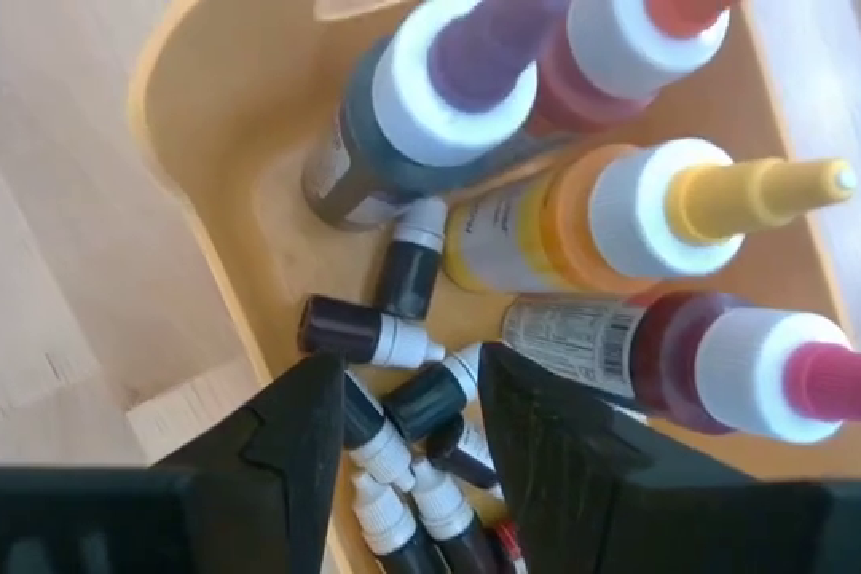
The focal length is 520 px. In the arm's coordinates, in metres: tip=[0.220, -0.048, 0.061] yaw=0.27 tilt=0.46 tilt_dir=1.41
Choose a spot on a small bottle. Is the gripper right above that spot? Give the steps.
Small bottle: at (342, 327)
Going straight down, the gripper lands at: (355, 352)
Offset right in the picture ≈ -0.004 m
Offset up in the picture ≈ 0.008 m
Picture right, in the arm's axes = (cos(yaw), sin(yaw)) = (cos(0.27), sin(0.27)) = (0.964, 0.267)
Picture up, in the arm's axes = (-sin(yaw), cos(yaw)) = (-0.267, 0.964)
Move = offset right * picture right + offset up * picture up = -0.004 * (0.964, 0.267) + 0.008 * (-0.267, 0.964) = (-0.006, 0.007) m
Target = tip + move = (0.220, -0.048) + (-0.006, 0.007) = (0.214, -0.041) m
Length of the move = sqrt((-0.006)^2 + 0.007^2) = 0.009 m
Lined up (within 0.02 m)? 0.009 < 0.02, so yes
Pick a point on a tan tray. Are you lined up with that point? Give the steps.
Tan tray: at (246, 64)
Going straight down, the gripper lands at: (355, 352)
Offset right in the picture ≈ -0.035 m
Offset up in the picture ≈ 0.072 m
Picture right, in the arm's axes = (cos(yaw), sin(yaw)) = (cos(0.27), sin(0.27)) = (0.964, 0.267)
Picture up, in the arm's axes = (-sin(yaw), cos(yaw)) = (-0.267, 0.964)
Move = offset right * picture right + offset up * picture up = -0.035 * (0.964, 0.267) + 0.072 * (-0.267, 0.964) = (-0.053, 0.060) m
Target = tip + move = (0.220, -0.048) + (-0.053, 0.060) = (0.167, 0.012) m
Length of the move = sqrt((-0.053)^2 + 0.060^2) = 0.080 m
Lined up (within 0.02 m)? 0.080 >= 0.02, so no
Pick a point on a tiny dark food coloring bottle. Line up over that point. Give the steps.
Tiny dark food coloring bottle: at (410, 270)
Going straight down, the gripper lands at: (355, 352)
Offset right in the picture ≈ 0.020 m
Offset up in the picture ≈ 0.028 m
Picture right, in the arm's axes = (cos(yaw), sin(yaw)) = (cos(0.27), sin(0.27)) = (0.964, 0.267)
Picture up, in the arm's axes = (-sin(yaw), cos(yaw)) = (-0.267, 0.964)
Move = offset right * picture right + offset up * picture up = 0.020 * (0.964, 0.267) + 0.028 * (-0.267, 0.964) = (0.012, 0.032) m
Target = tip + move = (0.220, -0.048) + (0.012, 0.032) = (0.232, -0.016) m
Length of the move = sqrt(0.012^2 + 0.032^2) = 0.034 m
Already lined up (within 0.02 m)? 0.034 >= 0.02, so no
